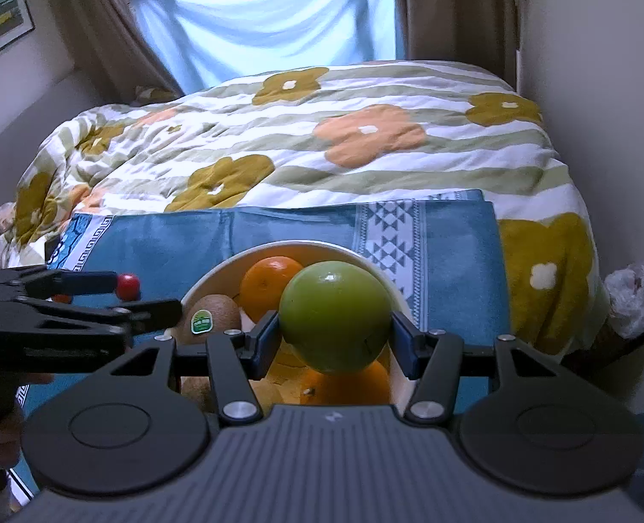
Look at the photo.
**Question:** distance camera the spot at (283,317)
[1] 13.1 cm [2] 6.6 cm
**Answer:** [1] 13.1 cm

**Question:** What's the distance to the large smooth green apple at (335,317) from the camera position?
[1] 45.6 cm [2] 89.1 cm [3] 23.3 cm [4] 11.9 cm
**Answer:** [4] 11.9 cm

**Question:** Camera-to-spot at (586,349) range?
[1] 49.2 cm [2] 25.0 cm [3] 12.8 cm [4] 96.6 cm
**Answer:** [1] 49.2 cm

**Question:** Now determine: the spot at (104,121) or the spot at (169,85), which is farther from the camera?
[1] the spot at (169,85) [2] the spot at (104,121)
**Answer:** [1] the spot at (169,85)

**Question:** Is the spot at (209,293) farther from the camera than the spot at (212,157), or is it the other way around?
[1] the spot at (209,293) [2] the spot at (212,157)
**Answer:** [2] the spot at (212,157)

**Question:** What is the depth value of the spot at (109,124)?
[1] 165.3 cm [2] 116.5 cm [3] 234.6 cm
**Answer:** [2] 116.5 cm

